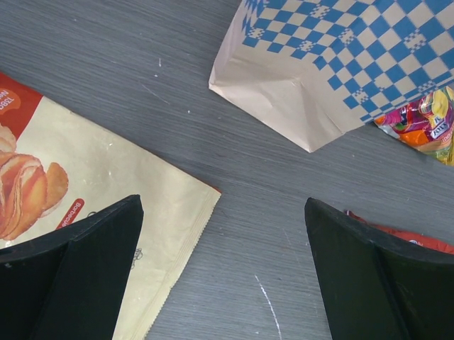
[INFO] the packet at (67, 168) forward separation from fingertips along the gripper's axis (inches): 3
[INFO] fingertips → the paper bag at (316, 67) (inches): 7
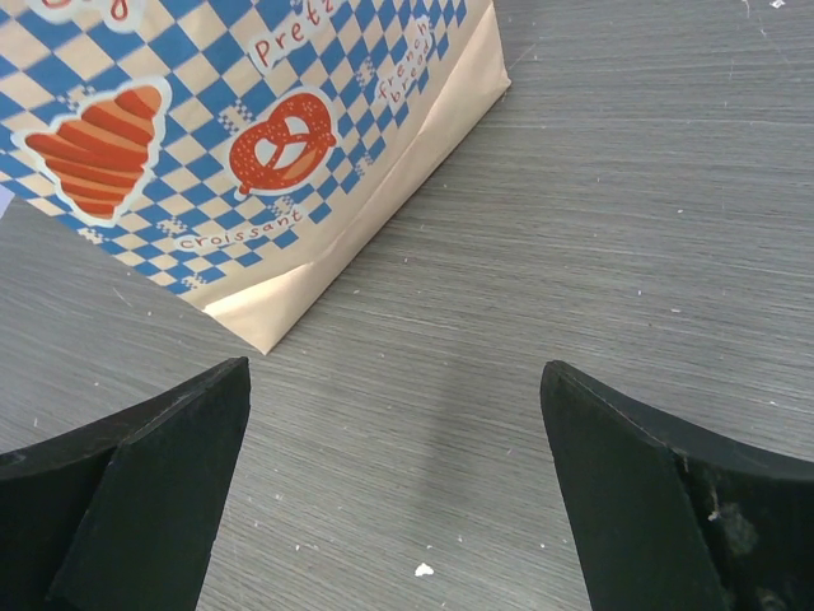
[INFO] the bag at (230, 143) forward separation from fingertips along the gripper's axis (inches): 4
